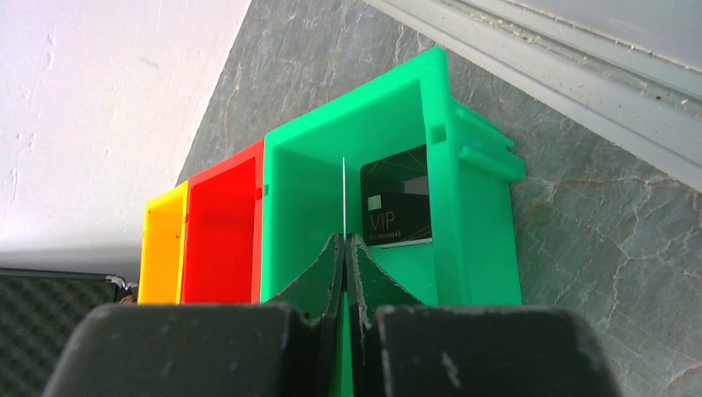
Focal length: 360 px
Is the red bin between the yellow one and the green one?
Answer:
Yes, it is.
Say the depth of the black VIP card at (397, 207). Reply in plain English.
Answer:
I'd estimate 21.3 cm.
How far back from the lens is the spot at (296, 139)? Reply in plain English.
Answer:
I'd say 20.0 cm.
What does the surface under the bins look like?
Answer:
It is a grey, stone-like surface with pale and brownish veins.
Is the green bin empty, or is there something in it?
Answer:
The green bin has a dark card in it.
Which of the two, the spot at (312, 362) or the spot at (238, 290), is further from the camera? Reply in plain English.
Answer:
That's the spot at (238, 290).
i need the depth for the spot at (344, 207)
Reply in plain English.
Answer:
Maybe 22.3 cm.
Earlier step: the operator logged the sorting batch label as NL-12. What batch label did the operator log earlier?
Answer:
NL-12
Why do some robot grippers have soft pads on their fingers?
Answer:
Soft pads add grip and help avoid damaging the things being held.
